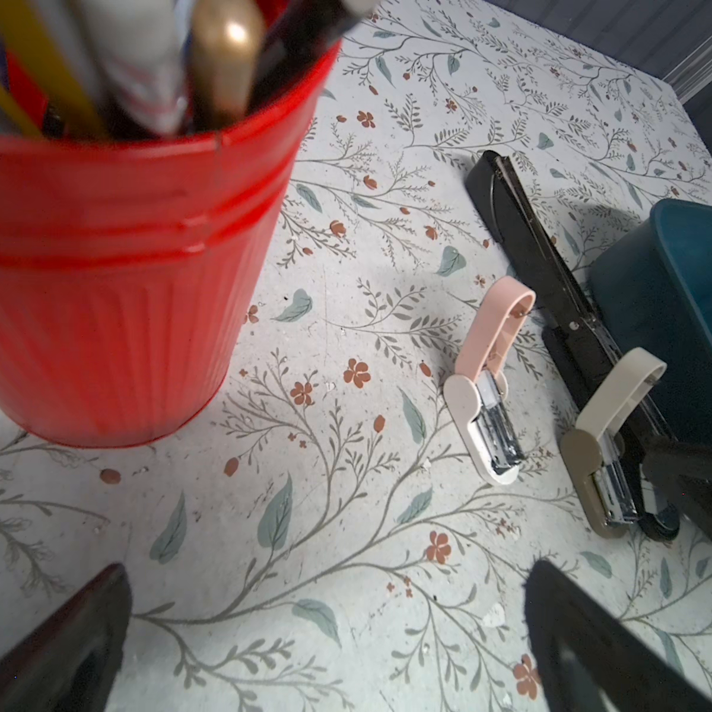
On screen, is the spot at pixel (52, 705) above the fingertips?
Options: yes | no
no
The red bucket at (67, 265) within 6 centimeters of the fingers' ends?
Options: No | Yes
No
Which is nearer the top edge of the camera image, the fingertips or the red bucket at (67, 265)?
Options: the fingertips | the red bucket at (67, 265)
the red bucket at (67, 265)
